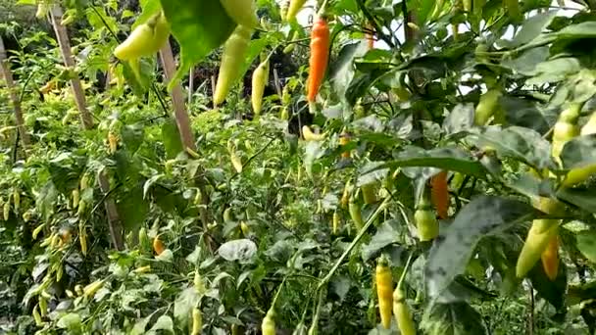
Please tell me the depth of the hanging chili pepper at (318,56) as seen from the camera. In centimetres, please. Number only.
106.8
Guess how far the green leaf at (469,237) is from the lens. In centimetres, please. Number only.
82.4
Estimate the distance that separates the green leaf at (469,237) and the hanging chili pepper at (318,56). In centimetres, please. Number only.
31.5
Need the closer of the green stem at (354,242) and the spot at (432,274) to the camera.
spot at (432,274)
